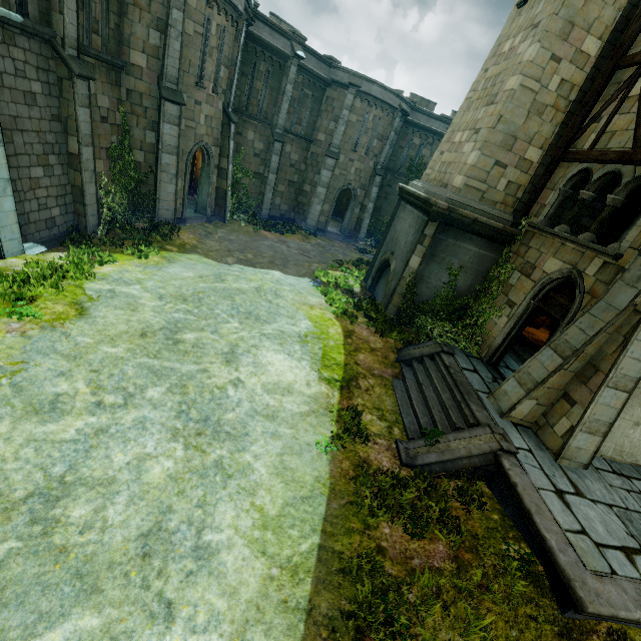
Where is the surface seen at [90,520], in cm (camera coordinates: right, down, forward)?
(-326, 283, 454)

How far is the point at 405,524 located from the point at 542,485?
2.97 meters

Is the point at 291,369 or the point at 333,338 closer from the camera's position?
the point at 291,369

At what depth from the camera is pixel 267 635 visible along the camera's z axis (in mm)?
4133

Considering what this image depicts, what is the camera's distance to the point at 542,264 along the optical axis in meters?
9.59

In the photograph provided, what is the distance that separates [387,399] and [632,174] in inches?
319

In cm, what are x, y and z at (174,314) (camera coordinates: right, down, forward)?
(-398, -15, 875)

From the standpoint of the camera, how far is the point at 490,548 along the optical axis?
5.81 metres

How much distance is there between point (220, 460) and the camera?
5.96 m

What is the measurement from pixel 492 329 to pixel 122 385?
10.8 meters

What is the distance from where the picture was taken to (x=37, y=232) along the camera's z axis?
1016cm

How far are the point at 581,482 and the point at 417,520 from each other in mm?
3921

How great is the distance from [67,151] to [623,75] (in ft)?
55.1

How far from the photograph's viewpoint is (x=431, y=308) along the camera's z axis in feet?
40.8

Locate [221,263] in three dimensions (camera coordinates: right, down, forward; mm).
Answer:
(-4213, -2417, 13688)

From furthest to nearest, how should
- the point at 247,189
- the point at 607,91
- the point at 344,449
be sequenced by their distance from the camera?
the point at 247,189 > the point at 607,91 > the point at 344,449

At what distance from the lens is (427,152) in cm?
2533

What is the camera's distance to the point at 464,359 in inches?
410

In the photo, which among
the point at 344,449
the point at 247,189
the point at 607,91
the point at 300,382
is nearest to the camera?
the point at 344,449

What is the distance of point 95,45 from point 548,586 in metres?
18.9

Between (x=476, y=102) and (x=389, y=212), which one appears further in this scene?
(x=389, y=212)

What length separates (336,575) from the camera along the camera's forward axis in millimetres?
4953

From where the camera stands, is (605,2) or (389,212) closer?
(605,2)
